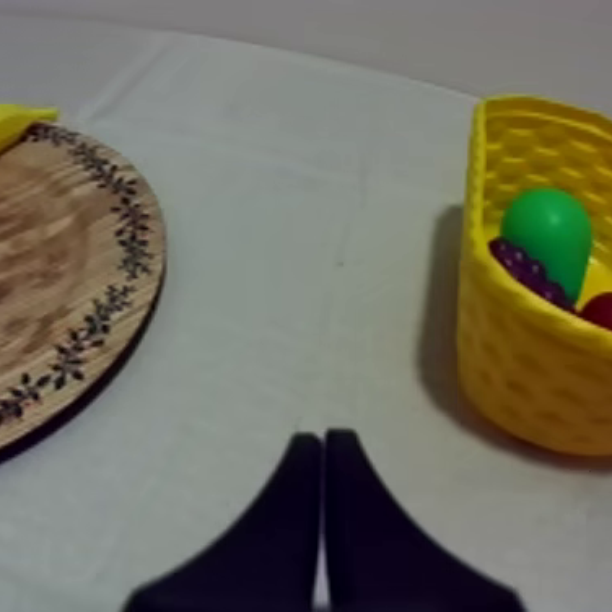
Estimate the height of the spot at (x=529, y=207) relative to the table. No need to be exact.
0.05 m
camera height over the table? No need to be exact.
0.26 m
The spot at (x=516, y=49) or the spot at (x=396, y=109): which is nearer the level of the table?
the spot at (x=396, y=109)
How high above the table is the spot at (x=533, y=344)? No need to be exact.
0.08 m
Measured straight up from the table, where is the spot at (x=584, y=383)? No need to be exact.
0.07 m
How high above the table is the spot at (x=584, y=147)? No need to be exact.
0.08 m
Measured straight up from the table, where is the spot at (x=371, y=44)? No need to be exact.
0.02 m
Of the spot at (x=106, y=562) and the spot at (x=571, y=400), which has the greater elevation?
the spot at (x=571, y=400)
